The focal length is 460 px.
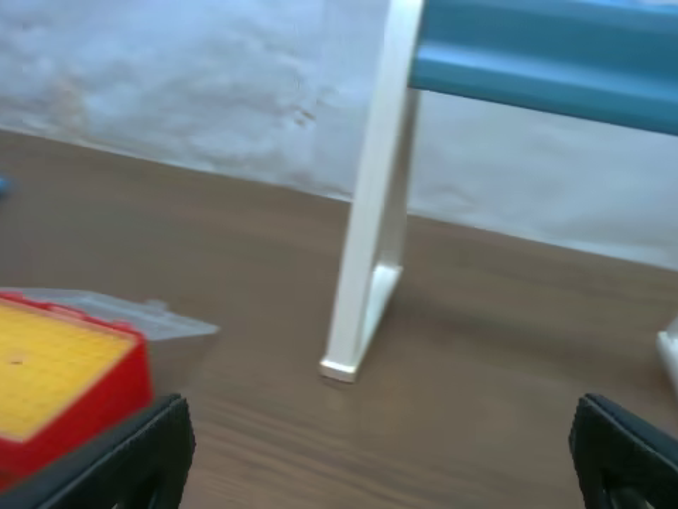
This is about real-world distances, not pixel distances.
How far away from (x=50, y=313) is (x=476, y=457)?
285 millimetres

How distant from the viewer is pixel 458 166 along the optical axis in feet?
1.924

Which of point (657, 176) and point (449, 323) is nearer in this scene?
point (449, 323)

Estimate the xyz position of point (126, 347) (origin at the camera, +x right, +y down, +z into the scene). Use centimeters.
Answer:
(-12.2, 5.4, 27.8)

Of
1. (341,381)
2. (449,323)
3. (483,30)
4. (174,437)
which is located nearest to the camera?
(174,437)

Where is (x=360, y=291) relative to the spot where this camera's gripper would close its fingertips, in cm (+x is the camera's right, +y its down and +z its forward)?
(0.7, -0.4, 23.3)

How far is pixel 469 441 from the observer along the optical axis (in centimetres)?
30.8

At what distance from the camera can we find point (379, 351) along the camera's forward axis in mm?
382

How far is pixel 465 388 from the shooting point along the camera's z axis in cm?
35.3

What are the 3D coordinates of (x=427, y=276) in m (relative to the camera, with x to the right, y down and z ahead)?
(0.096, 0.024, 0.492)

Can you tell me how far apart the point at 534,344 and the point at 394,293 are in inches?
5.51

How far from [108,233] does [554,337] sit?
1.532ft

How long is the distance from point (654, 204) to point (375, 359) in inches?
16.50

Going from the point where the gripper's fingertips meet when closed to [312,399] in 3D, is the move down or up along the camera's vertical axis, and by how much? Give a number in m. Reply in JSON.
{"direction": "down", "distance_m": 0.072}

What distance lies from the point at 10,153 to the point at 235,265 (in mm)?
432

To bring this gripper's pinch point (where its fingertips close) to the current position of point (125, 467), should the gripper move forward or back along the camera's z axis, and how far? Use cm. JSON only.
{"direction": "back", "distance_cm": 2.4}

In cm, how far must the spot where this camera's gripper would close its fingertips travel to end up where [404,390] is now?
26.0

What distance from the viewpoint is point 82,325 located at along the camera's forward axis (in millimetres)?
291

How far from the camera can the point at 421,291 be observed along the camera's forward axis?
1.531 feet

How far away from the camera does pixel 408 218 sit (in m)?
0.618

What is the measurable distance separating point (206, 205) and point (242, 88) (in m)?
0.167

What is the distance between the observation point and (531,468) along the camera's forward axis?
291mm

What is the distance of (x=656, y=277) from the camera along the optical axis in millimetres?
529

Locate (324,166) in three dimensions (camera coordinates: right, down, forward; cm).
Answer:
(-1.9, -12.1, 64.0)

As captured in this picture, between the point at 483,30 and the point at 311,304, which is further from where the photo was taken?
the point at 311,304

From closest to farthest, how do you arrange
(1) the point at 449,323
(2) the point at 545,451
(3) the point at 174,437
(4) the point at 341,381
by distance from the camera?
(3) the point at 174,437, (2) the point at 545,451, (4) the point at 341,381, (1) the point at 449,323

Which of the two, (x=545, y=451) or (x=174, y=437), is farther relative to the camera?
(x=545, y=451)
